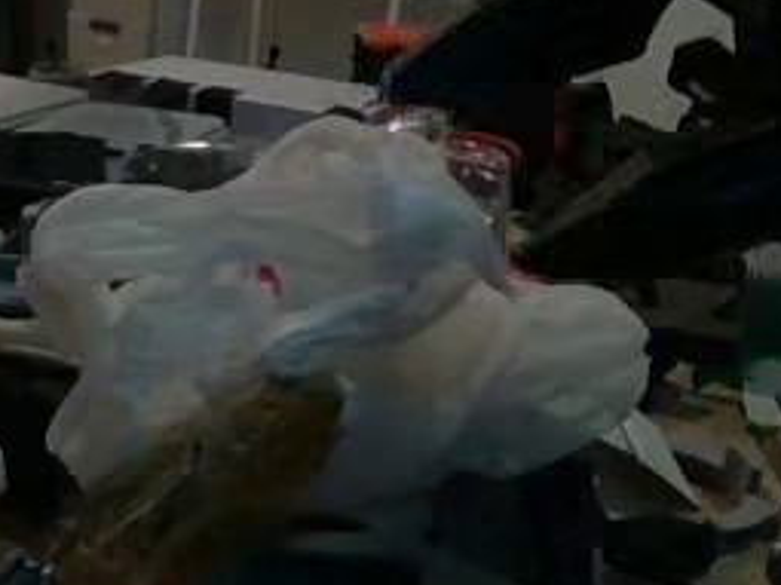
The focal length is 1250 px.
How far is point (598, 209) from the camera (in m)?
0.280
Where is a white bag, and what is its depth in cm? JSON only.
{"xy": [341, 258], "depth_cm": 29.9}
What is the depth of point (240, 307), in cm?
30.1
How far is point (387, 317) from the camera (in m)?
0.301
